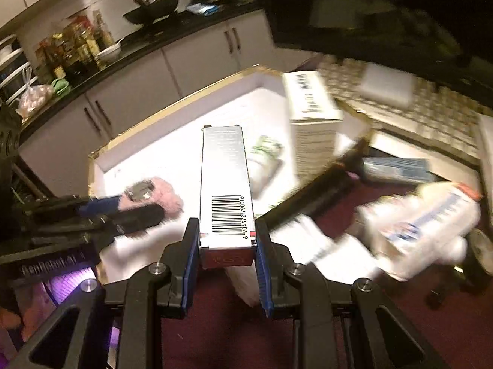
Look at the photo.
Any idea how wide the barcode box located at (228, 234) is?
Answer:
2.5 cm
